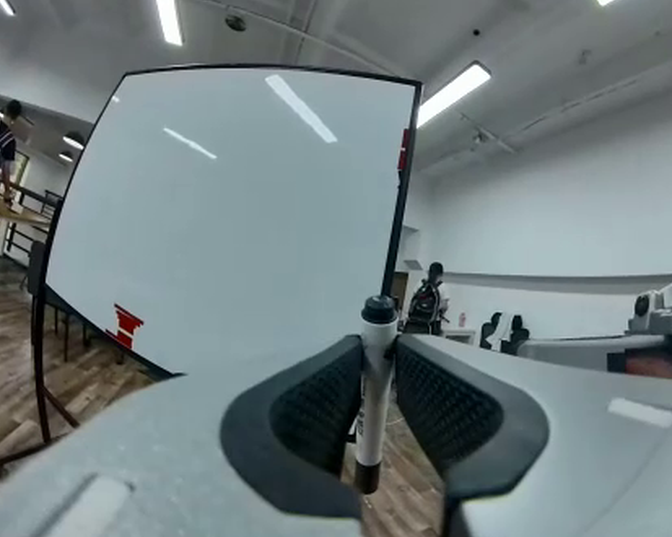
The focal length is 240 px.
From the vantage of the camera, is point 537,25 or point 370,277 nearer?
point 370,277

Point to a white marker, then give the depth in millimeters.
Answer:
(373, 392), 118 millimeters

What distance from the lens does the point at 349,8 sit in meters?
1.544

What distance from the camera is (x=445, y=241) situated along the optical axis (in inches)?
144.74

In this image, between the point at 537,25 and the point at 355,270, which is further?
the point at 537,25

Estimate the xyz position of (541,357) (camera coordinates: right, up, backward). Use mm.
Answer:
(135, -68, -134)

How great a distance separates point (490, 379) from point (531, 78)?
10.286ft

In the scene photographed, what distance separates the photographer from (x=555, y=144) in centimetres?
197.9

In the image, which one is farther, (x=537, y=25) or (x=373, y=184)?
(x=537, y=25)

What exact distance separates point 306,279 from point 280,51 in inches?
121.61

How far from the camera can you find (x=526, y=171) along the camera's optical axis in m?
2.387

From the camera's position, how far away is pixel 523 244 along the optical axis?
2418mm

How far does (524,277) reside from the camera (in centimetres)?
239.4

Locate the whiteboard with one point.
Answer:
[233,230]

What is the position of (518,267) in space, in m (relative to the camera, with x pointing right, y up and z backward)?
(2.149, -0.074, -2.463)

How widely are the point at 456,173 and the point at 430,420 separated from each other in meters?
4.324

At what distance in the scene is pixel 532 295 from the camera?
2282 mm

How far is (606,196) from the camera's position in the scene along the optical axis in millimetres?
1492

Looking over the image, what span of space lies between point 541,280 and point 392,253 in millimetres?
2734
